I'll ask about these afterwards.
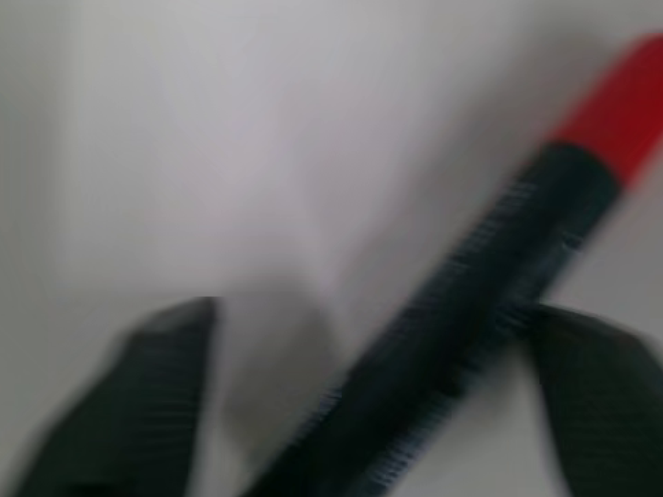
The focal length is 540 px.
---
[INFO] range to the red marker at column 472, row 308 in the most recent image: 90 millimeters
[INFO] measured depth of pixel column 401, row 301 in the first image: 104 millimeters
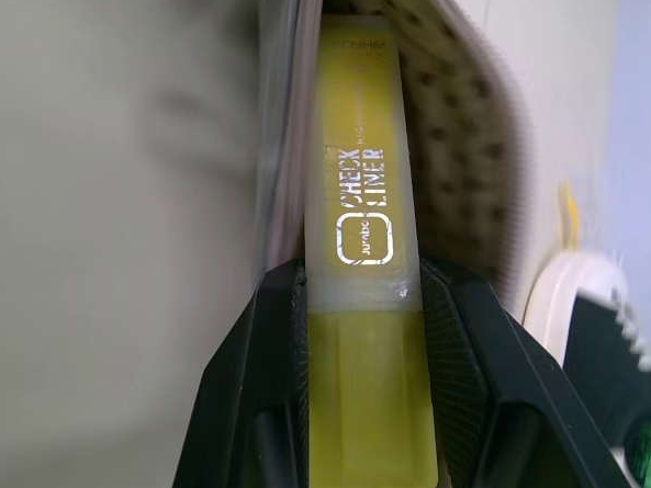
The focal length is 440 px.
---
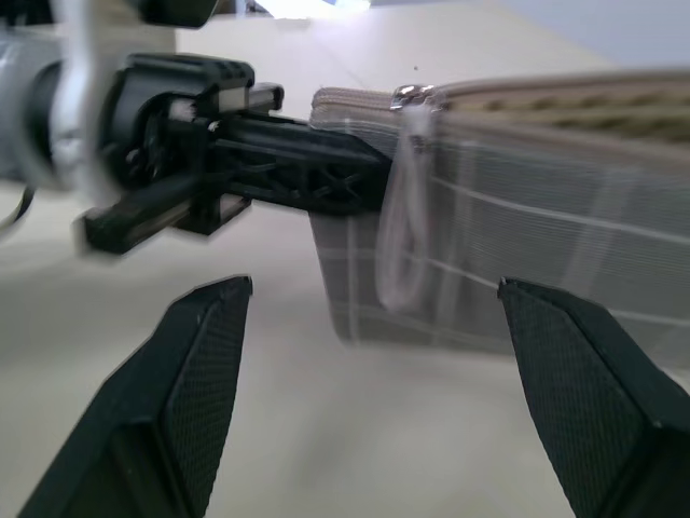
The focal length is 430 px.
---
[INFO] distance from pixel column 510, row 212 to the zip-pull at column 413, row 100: 46 millimeters
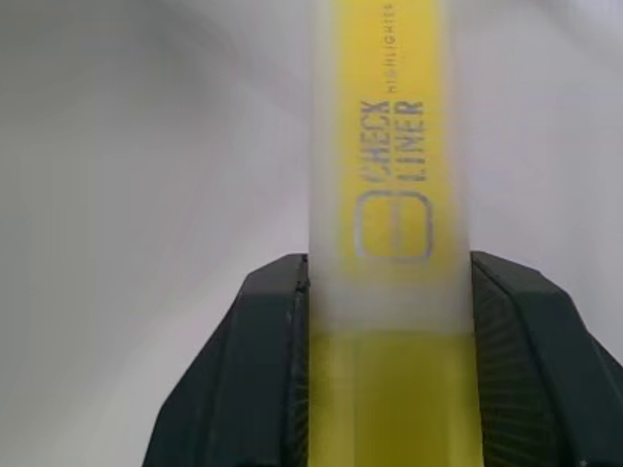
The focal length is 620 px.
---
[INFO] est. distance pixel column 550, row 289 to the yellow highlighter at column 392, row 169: 30 millimeters
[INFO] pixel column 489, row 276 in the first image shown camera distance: 92 millimeters
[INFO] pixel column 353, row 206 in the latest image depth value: 92 millimeters
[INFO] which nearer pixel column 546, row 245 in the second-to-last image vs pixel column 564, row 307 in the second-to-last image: pixel column 564, row 307 in the second-to-last image
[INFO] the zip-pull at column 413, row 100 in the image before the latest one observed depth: 126 millimeters
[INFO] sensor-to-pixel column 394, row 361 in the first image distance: 89 millimeters
